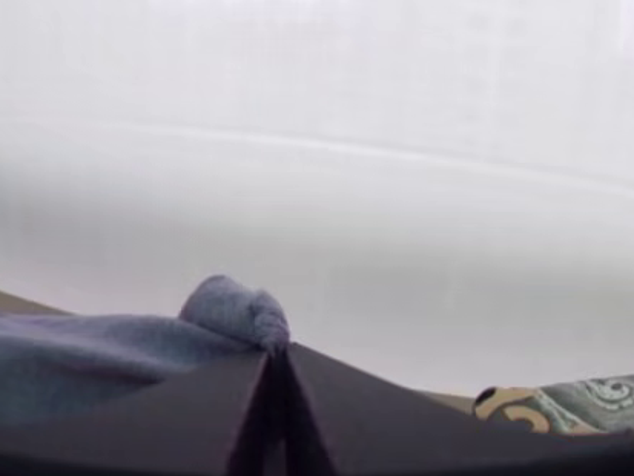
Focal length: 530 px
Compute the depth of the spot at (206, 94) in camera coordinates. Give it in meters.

0.484 m

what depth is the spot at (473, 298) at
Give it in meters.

0.525 m

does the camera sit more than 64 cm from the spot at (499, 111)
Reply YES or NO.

NO

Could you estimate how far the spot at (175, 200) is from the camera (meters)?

0.535 m

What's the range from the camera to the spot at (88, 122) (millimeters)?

514 mm

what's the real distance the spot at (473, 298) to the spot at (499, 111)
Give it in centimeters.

19.2 cm

